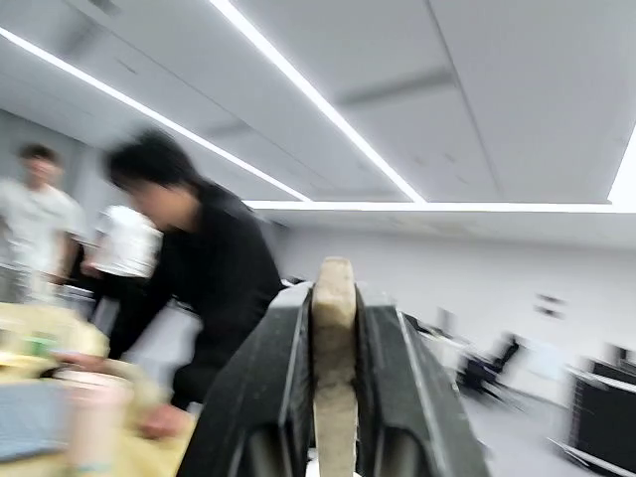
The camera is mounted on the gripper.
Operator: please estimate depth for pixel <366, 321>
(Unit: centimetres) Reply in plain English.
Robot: Around 7.5 centimetres.
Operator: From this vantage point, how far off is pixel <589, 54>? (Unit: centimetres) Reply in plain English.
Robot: Roughly 169.6 centimetres from the viewpoint.
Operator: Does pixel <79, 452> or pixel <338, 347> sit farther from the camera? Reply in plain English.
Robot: Pixel <79, 452> lies farther out.
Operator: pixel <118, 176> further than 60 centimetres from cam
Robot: Yes.
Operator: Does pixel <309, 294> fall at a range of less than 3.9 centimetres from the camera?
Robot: No.
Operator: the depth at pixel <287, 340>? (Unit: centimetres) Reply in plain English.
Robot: That's 6.9 centimetres.
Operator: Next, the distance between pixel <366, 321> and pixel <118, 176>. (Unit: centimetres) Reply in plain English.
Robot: Best guess: 99.7 centimetres.
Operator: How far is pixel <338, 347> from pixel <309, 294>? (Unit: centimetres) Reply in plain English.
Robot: ~1.7 centimetres
